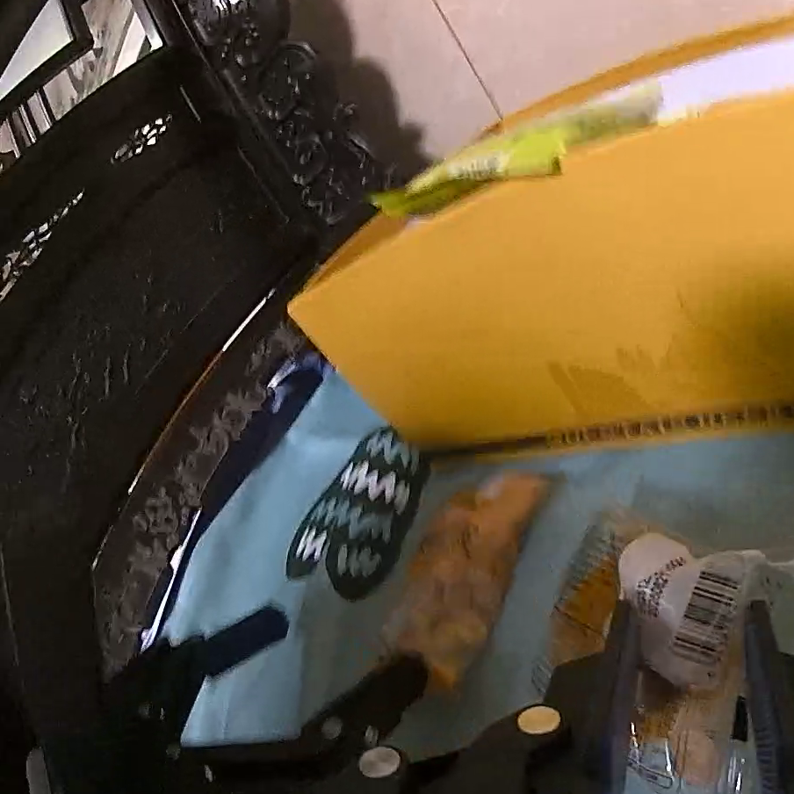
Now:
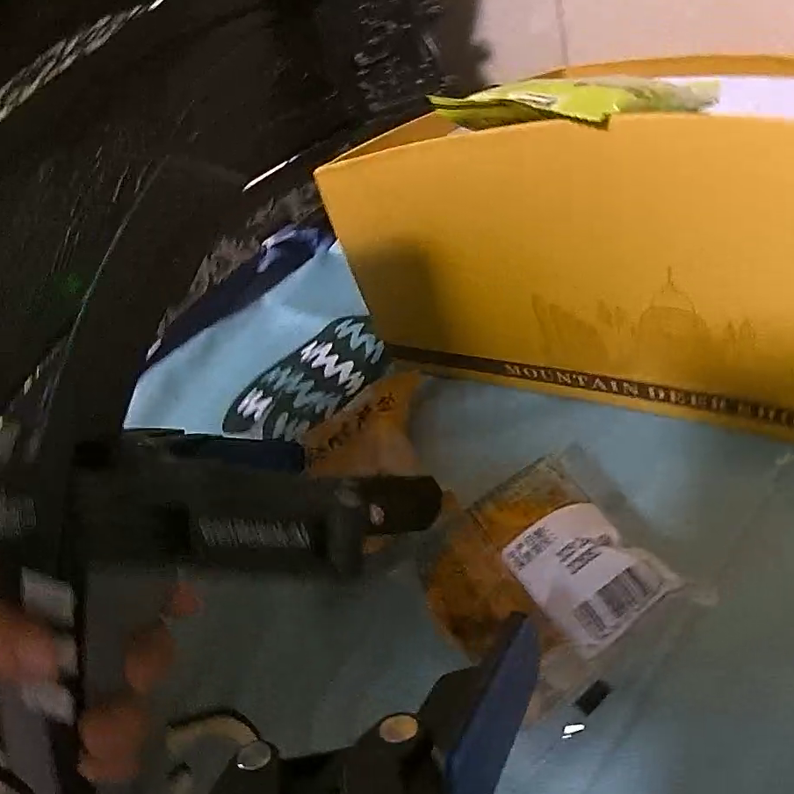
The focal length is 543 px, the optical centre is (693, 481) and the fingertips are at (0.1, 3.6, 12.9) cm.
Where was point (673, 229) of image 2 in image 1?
[666, 254]
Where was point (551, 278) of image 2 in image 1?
[560, 340]
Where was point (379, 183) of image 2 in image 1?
[354, 296]
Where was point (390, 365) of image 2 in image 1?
[431, 470]
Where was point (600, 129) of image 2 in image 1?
[554, 176]
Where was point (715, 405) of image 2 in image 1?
[770, 414]
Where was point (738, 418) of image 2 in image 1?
out of view
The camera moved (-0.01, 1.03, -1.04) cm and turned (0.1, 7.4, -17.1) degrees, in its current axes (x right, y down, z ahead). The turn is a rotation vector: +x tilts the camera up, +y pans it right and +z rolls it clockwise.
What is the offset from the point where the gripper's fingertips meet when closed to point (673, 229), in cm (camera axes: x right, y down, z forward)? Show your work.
In image 1: (666, 254)
Lens distortion: too large to triangulate
Estimated depth ≈ 15.0 cm
Right of the camera ≈ -0.6 cm
Down from the camera ≈ -7.5 cm
From the fingertips = (right, down, depth) − fingertips = (-0.6, -7.5, 15.0) − (0.1, 3.6, 12.9) = (-0.7, -11.1, 2.1) cm
Between the fingers? no
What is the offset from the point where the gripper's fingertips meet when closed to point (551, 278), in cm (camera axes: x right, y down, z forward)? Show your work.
In image 1: (560, 340)
Lens distortion: too large to triangulate
Estimated depth ≈ 18.0 cm
Right of the camera ≈ -5.1 cm
Down from the camera ≈ -7.3 cm
From the fingertips = (right, down, depth) − fingertips = (-5.1, -7.3, 18.0) − (0.1, 3.6, 12.9) = (-5.2, -10.9, 5.1) cm
Between the fingers? no
